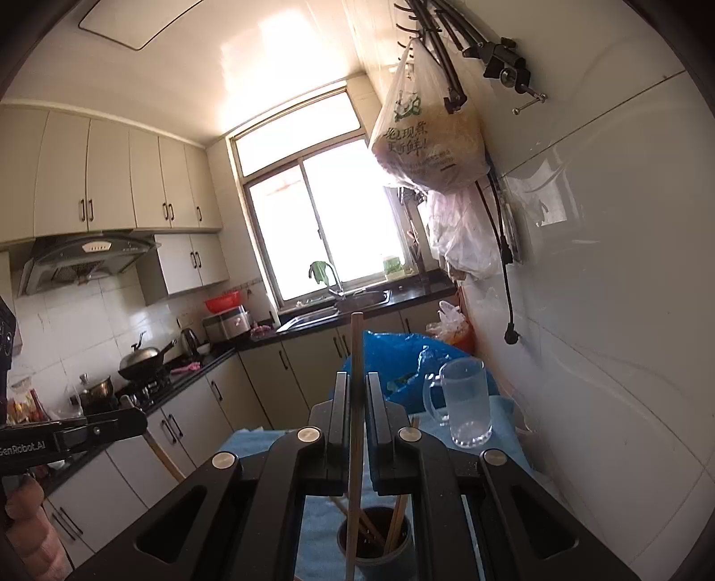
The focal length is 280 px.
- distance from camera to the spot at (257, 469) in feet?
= 0.2
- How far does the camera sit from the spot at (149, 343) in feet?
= 5.1
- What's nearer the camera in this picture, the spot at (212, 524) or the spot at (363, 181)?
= spot at (212, 524)
